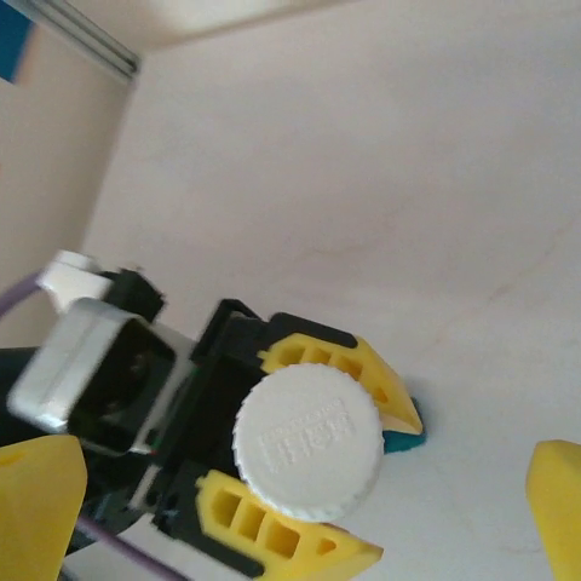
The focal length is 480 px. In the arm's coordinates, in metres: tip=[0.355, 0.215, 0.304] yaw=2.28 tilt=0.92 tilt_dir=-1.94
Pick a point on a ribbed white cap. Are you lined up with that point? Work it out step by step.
Ribbed white cap: pixel (308, 429)
Where the gripper would land if lowered straight down: (375, 456)
Offset right in the image ≈ -0.017 m
Offset up in the image ≈ 0.007 m
Image right, in the arm's axes = (cos(yaw), sin(yaw)) = (cos(2.28), sin(2.28)) = (-0.651, 0.759)
Image up, in the arm's axes = (-sin(yaw), cos(yaw)) = (-0.759, -0.651)
Move = offset right · image right + offset up · image up = -0.017 · (-0.651, 0.759) + 0.007 · (-0.759, -0.651) = (0.006, -0.017) m
New position = tip + move = (0.355, 0.215) + (0.006, -0.017) = (0.361, 0.198) m
Length of the move = √(0.006² + (-0.017)²) = 0.018 m
Lined up (within 0.02 m)? 0.018 < 0.02, so yes
